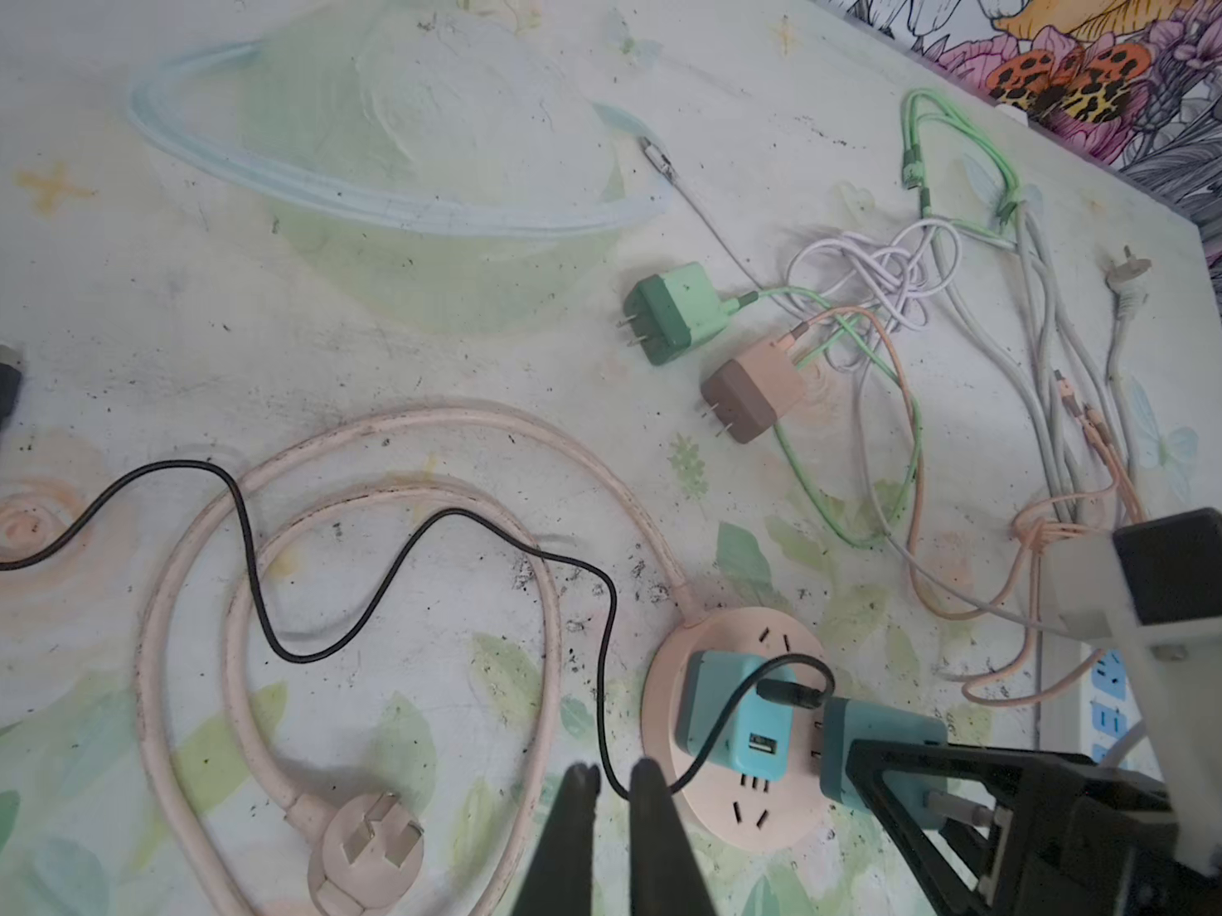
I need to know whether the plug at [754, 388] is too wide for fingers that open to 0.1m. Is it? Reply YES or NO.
NO
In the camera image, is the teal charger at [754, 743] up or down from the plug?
down
